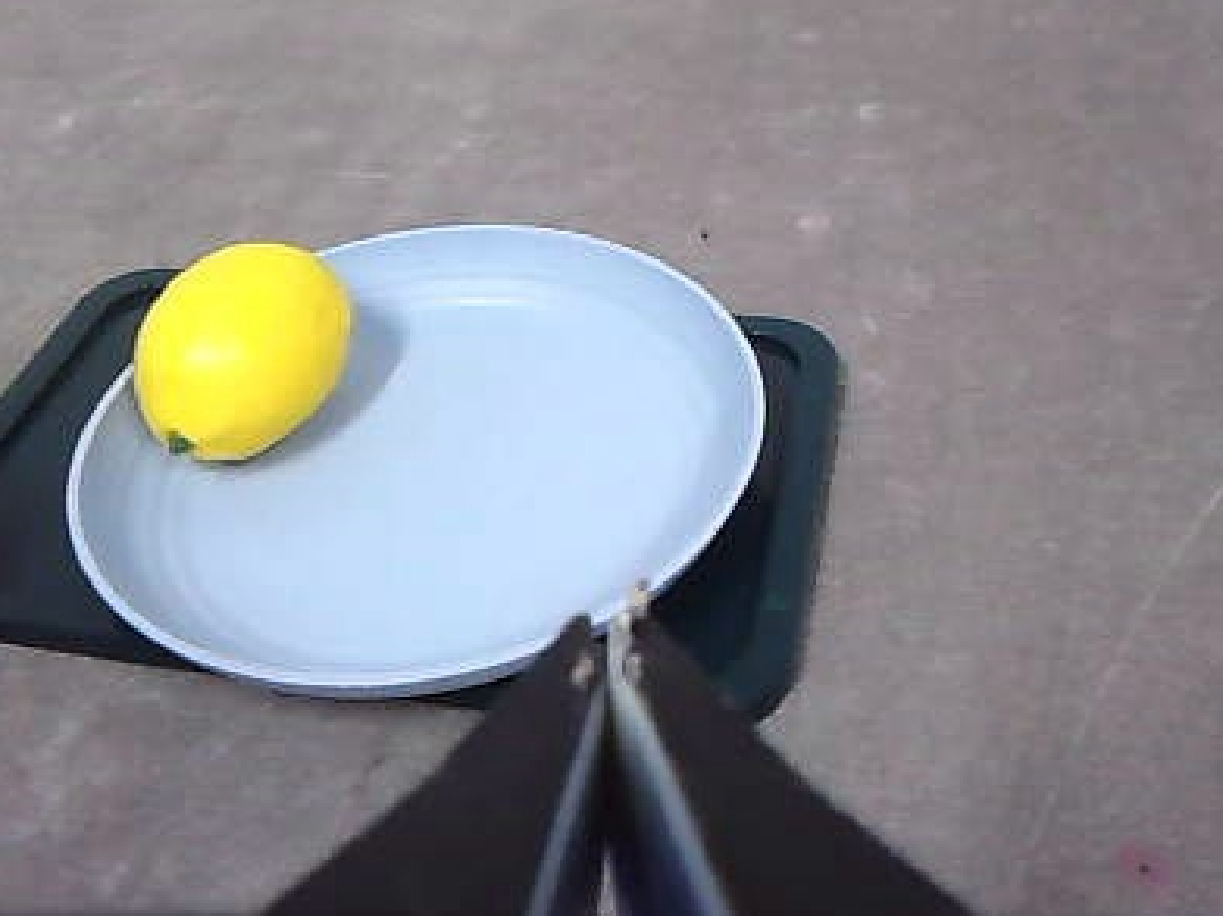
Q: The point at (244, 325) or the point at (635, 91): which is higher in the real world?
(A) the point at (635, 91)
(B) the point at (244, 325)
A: (B)
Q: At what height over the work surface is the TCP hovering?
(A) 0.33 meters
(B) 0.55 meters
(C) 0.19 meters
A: (C)
